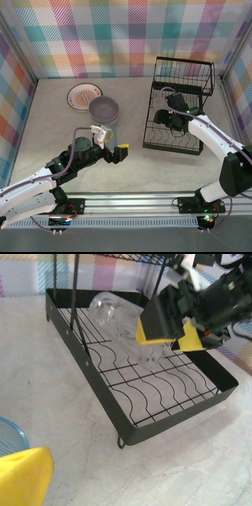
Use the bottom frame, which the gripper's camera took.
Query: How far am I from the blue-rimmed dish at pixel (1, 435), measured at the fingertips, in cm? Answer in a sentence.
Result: Right now, the blue-rimmed dish at pixel (1, 435) is 15.5cm from the gripper tips.
